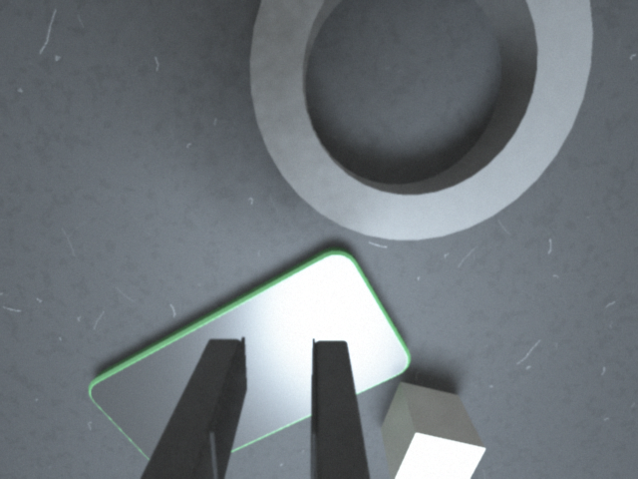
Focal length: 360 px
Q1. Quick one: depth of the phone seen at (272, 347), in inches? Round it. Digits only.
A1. 7

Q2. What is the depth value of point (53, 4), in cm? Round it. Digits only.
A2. 13

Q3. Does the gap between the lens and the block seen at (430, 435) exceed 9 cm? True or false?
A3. True.

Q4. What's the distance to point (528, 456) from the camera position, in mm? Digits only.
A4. 196

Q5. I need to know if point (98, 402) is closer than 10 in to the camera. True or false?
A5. True.

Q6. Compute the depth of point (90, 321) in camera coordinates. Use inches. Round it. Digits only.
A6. 7

